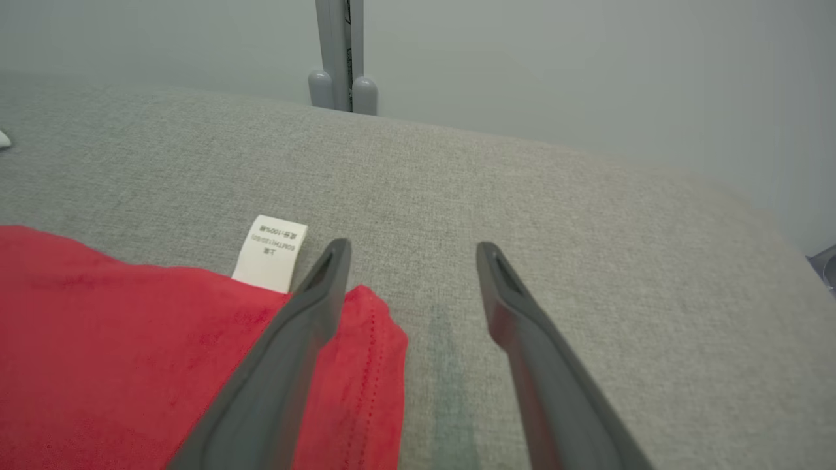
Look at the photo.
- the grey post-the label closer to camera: the label
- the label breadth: 2.4 centimeters
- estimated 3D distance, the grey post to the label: 43.6 centimeters
